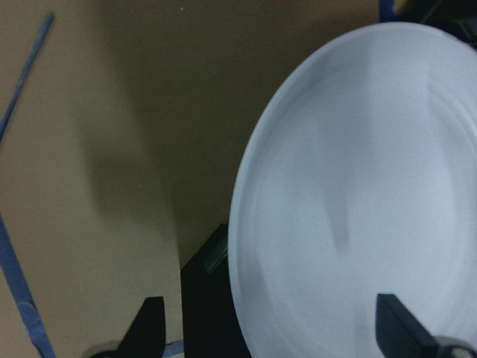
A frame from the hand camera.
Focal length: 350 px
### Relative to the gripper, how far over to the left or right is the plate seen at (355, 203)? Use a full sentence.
The side offset from the fingertips to the plate works out to 0.054 m to the right.

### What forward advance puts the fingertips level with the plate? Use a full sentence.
Moving straight along its axis, the tool tip reaches the level of the plate after 0.046 m.

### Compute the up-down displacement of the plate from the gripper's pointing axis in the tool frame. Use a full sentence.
The up/down move of the end effector in its own frame that lines it up with the plate is 0.039 m up.

